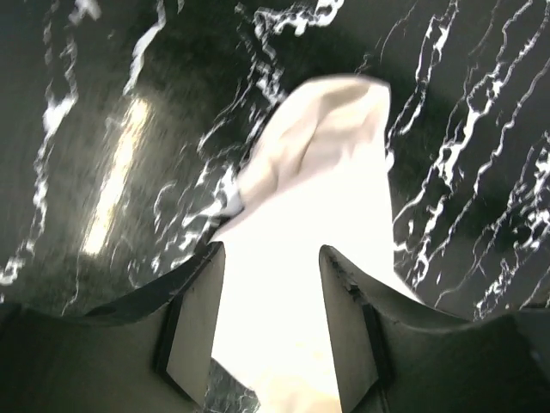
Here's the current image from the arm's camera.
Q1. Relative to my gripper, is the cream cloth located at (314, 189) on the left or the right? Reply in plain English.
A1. It's right for the cream cloth located at (314, 189).

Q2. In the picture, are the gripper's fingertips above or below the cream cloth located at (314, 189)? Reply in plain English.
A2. The gripper's fingertips appear below the cream cloth located at (314, 189) in the picture.

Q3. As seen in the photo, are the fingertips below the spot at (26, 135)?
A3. Yes.

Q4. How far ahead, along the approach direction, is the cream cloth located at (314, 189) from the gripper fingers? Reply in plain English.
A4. Around 7.8 centimeters to go.

